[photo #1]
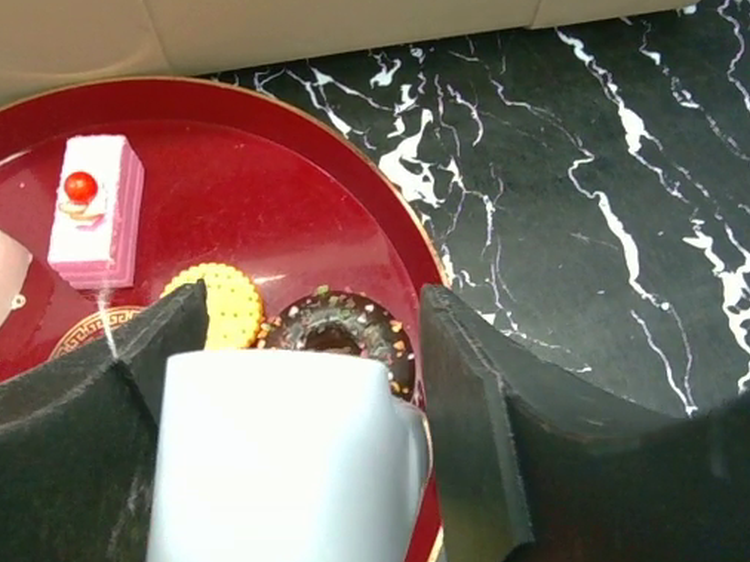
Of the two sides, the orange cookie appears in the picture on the left.
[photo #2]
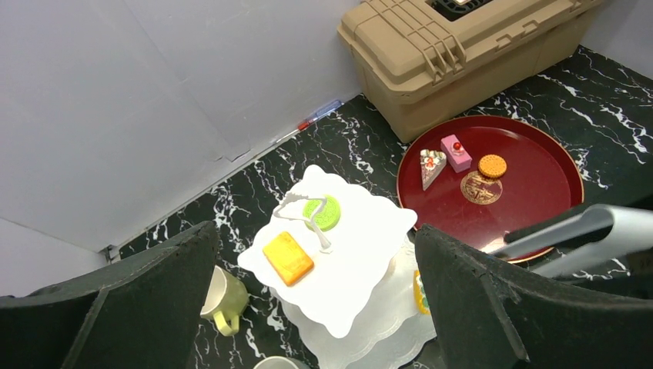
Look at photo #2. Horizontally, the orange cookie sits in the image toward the right.
